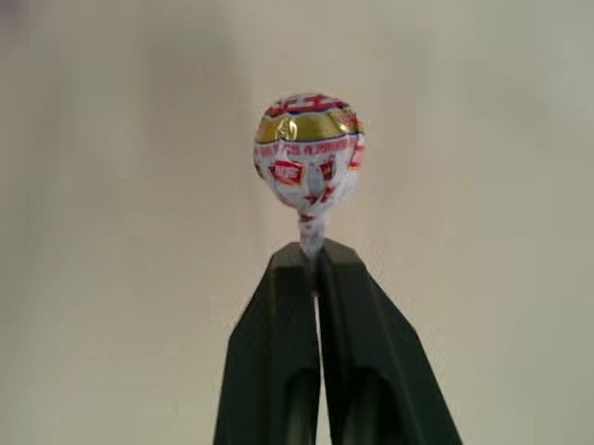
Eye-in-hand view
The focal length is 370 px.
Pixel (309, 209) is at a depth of 8.5 centimeters.
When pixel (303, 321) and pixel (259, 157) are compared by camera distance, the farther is pixel (259, 157).
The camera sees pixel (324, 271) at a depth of 8.0 centimeters.
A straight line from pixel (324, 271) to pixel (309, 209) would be 1.5 centimeters long.
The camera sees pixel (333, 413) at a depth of 6.8 centimeters.
